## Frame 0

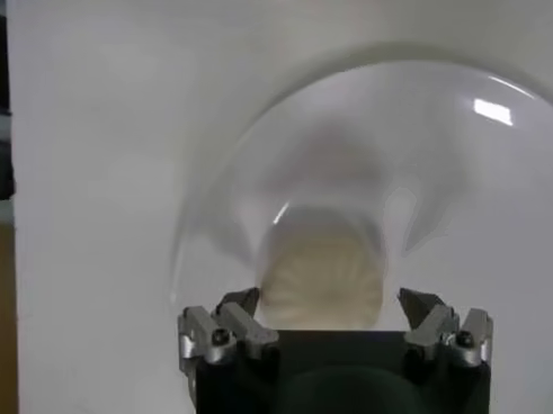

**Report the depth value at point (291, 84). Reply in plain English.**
25.4 cm or so.

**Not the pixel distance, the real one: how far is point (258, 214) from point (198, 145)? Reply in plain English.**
Roughly 6.3 cm in a straight line.

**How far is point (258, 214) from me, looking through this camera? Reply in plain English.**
Close to 24.5 cm.

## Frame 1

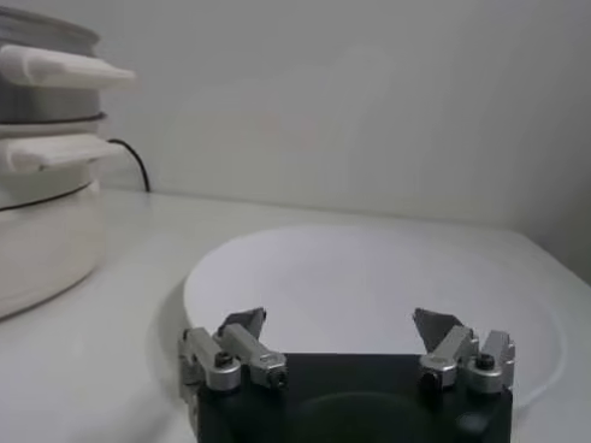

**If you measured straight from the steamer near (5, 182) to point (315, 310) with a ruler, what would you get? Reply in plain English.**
25.2 cm or so.

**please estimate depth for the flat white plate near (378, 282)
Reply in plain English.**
About 40.7 cm.

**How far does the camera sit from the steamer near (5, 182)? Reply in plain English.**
28.7 cm from the camera.

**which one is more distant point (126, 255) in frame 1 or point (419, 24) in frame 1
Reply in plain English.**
My answer is point (419, 24) in frame 1.

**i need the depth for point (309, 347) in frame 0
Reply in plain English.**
The camera is 15.2 cm from point (309, 347) in frame 0.

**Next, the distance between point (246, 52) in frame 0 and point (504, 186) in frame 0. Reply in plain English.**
Around 19.9 cm.

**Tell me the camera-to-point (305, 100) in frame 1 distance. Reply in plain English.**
That's 61.0 cm.

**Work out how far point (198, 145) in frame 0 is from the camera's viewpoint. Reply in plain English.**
About 25.8 cm from the camera.

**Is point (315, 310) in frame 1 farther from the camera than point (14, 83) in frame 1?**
Yep.

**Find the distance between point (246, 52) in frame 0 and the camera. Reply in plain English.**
Close to 25.6 cm.

